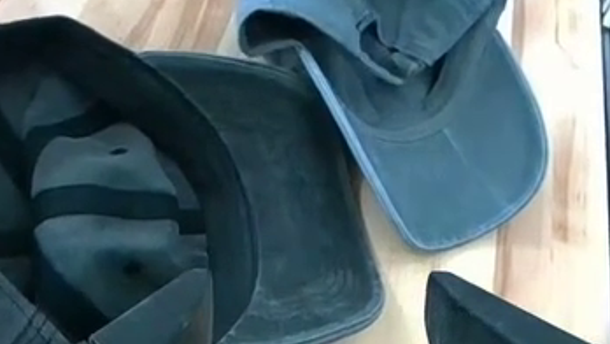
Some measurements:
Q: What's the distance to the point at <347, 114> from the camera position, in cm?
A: Maybe 37.9 centimetres.
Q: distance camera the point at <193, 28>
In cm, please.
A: The point at <193, 28> sits about 40.9 centimetres away.
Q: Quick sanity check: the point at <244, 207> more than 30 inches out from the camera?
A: no
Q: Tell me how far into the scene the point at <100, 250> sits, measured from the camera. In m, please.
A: It's roughly 0.268 metres from the lens.
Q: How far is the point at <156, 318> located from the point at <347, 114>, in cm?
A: That's roughly 31.0 centimetres.
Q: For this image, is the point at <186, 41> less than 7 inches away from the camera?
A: no
